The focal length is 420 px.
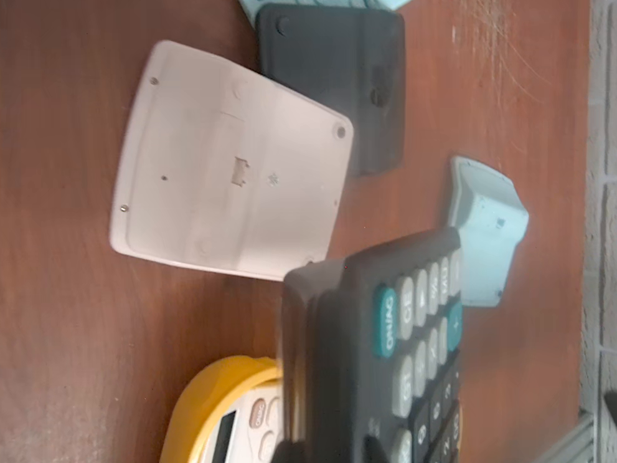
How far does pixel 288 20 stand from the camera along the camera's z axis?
273 mm

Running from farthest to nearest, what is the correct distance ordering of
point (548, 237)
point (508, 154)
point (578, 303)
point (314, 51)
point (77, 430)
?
point (578, 303)
point (548, 237)
point (508, 154)
point (314, 51)
point (77, 430)

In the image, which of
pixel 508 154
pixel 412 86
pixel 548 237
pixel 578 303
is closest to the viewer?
pixel 412 86

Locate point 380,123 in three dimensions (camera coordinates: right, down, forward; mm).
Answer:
(57, -79, 324)

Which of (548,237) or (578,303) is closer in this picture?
(548,237)

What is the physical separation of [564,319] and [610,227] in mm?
157

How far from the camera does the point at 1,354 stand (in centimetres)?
22.7

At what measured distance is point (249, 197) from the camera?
0.854 ft

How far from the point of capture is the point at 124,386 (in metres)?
0.262

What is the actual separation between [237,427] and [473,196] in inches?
11.62

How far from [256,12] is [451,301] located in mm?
219

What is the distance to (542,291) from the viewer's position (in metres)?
0.574

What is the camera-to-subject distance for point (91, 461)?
0.837 ft

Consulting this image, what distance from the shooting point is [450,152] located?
17.01 inches

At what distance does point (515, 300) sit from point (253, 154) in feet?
1.401

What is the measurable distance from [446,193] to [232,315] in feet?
0.837

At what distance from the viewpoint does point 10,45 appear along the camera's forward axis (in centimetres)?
21.7

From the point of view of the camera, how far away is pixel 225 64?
0.783ft

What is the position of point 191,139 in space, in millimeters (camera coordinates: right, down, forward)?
(-66, -49, 241)

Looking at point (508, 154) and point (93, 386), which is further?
point (508, 154)

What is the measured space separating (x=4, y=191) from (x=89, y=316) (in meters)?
0.076

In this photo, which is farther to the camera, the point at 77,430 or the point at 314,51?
the point at 314,51

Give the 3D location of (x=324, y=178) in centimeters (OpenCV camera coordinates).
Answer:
(1.2, -3.5, 29.5)
